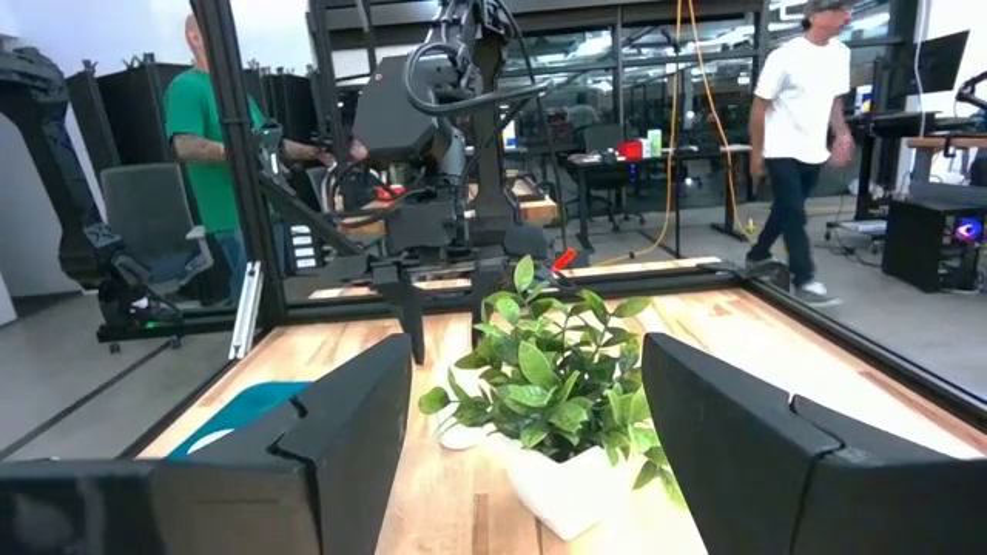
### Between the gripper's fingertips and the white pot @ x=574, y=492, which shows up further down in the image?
the white pot @ x=574, y=492

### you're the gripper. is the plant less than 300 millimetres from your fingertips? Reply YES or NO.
YES

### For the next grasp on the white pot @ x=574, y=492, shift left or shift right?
right

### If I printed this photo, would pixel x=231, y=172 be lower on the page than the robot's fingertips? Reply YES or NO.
NO

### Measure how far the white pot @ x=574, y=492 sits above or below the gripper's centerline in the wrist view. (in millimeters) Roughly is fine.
188 millimetres down

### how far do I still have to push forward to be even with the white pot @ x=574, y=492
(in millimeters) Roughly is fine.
~159 millimetres

